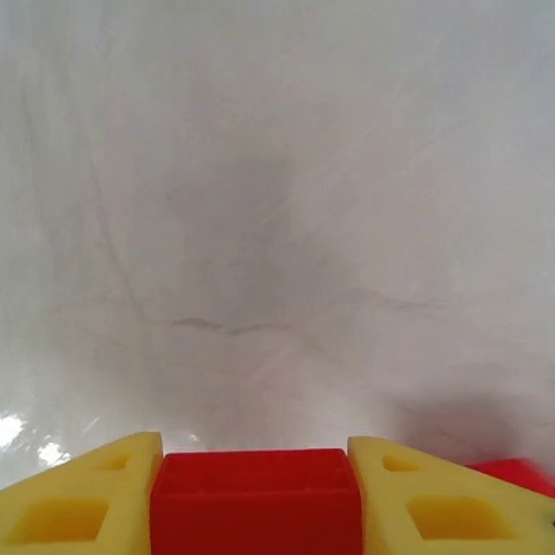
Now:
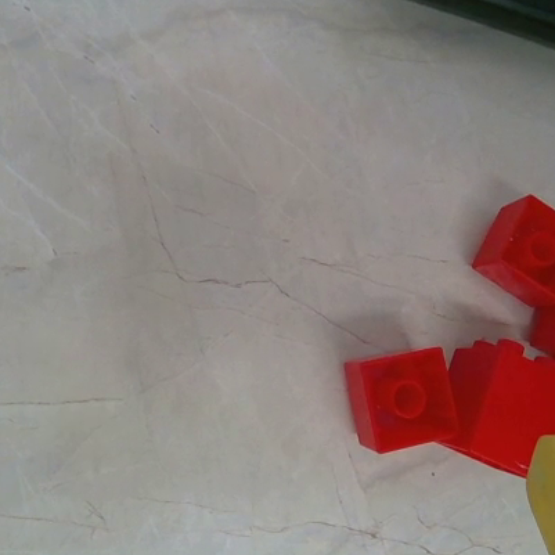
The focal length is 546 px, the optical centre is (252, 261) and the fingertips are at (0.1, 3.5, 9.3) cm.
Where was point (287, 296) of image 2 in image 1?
[314, 358]
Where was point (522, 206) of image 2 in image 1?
out of view
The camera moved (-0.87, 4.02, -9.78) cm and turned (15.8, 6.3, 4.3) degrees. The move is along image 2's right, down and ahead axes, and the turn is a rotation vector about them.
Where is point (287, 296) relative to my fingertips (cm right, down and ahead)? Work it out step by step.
Match in image 1: (314, 358)
Lens distortion: small
Without the rotation = (314, 358) rotated by (-15.8, -6.3, -4.3) degrees = (270, 521)
Disparity in y = 521 - 296 = 225 px
Pixels from centre = 521 - 261 = 260 px
Depth = (focal length * move down - pixels from centre * move ahead) / disparity = (546 * 4.02 - 260 * (-9.78)) / 225 = (2194.92 - (-2542.8)) / 225 = 4737.72 / 225 = 21.1 cm
Right of the camera = (x - centre x) * depth / focal length = (287 - 252) * 21.1 / 546 = 1.4 cm
Down from the camera = (y - centre y) * depth / focal length = (296 - 261) * 21.1 / 546 = 1.4 cm
Offset = (right, down, depth) - fingertips = (1.4, 1.4, 21.1) - (0.1, 3.5, 9.3) = (1.3, -2.1, 11.8) cm
Is that point where the fingertips would close? no
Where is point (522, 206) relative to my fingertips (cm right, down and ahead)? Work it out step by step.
Match in image 1: out of view, so can't triangulate
Estimated depth ≈ 21.0 cm
Right of the camera = (x - centre x) * depth / focal length = (522 - 252) * 21.0 / 546 = 10.4 cm
Down from the camera = (y - centre y) * depth / focal length = (206 - 261) * 21.0 / 546 = -2.1 cm
Offset = (right, down, depth) - fingertips = (10.4, -2.1, 21.0) - (0.1, 3.5, 9.3) = (10.3, -5.6, 11.7) cm
Is that point where the fingertips would close? no
